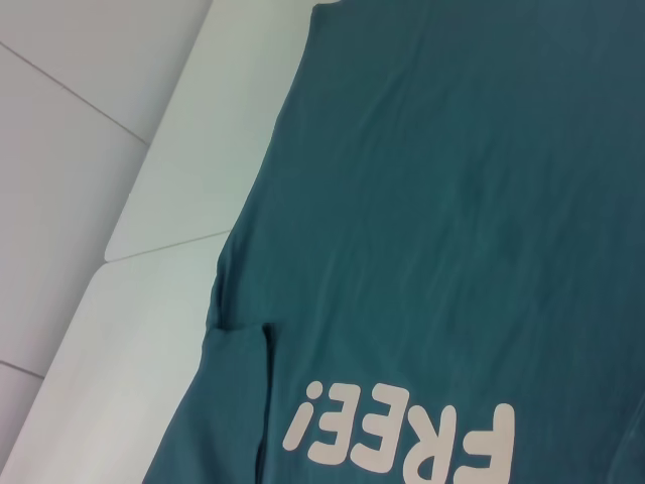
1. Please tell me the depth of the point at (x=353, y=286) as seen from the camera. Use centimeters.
47.1
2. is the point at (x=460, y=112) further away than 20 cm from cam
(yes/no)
yes
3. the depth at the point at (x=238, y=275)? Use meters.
0.585
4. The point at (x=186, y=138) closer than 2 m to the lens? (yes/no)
yes
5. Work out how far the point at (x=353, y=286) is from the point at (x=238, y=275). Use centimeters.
15.5
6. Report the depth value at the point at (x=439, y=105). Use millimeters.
509
